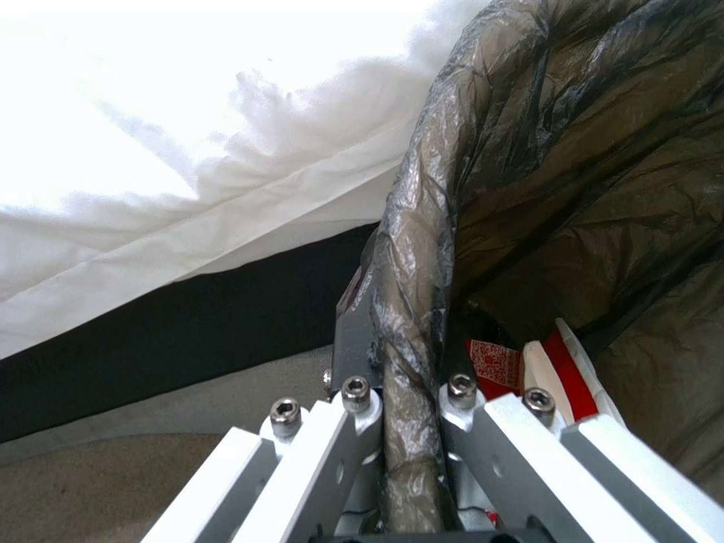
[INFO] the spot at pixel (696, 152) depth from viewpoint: 183 millimeters
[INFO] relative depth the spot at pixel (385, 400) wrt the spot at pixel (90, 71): -137 millimeters
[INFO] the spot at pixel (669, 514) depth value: 63 millimeters
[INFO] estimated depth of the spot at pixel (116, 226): 268 millimeters
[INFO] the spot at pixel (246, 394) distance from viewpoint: 538 millimeters
